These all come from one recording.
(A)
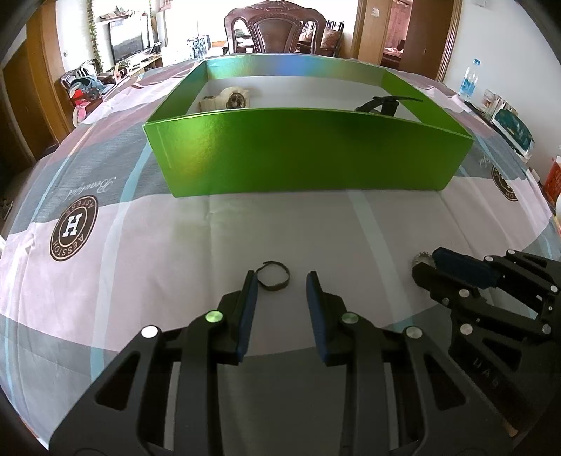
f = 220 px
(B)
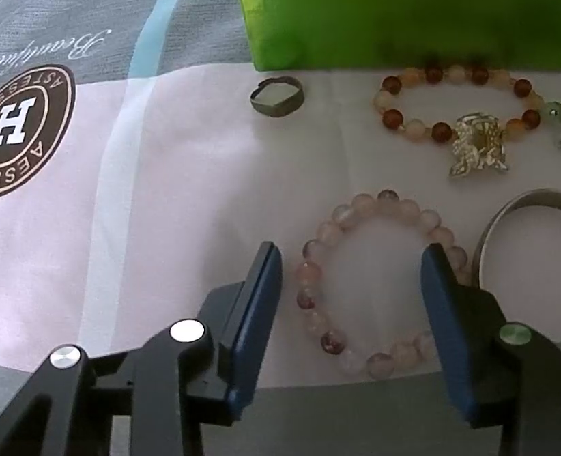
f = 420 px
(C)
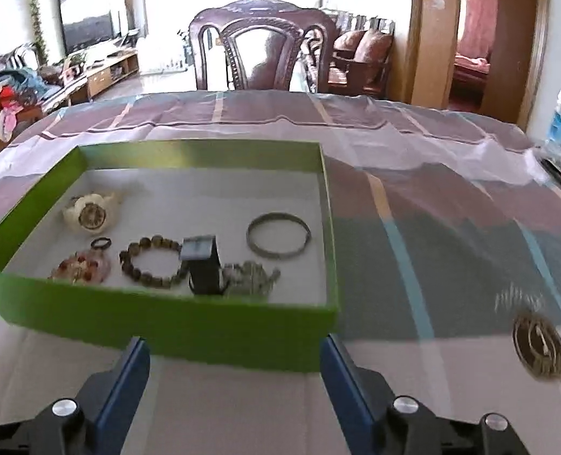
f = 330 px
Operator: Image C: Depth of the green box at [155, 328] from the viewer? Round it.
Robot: 7 inches
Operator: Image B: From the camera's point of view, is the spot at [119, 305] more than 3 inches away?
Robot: yes
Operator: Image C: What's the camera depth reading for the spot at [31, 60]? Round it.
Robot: 98 inches
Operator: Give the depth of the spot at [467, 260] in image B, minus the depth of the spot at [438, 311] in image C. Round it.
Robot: -5 inches
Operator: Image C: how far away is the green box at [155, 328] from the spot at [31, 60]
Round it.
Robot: 155 inches
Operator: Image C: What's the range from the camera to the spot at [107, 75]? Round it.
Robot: 138 inches
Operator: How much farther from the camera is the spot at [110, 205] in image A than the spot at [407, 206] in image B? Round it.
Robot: 1 inch
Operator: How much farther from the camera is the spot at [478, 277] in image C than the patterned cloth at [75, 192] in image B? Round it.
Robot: 5 inches
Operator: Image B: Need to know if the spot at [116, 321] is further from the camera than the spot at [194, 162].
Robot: no
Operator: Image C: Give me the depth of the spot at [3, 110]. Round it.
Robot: 81 inches
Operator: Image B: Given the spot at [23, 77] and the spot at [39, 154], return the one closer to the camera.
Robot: the spot at [39, 154]
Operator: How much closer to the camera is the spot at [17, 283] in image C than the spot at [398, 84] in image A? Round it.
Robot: 2 inches
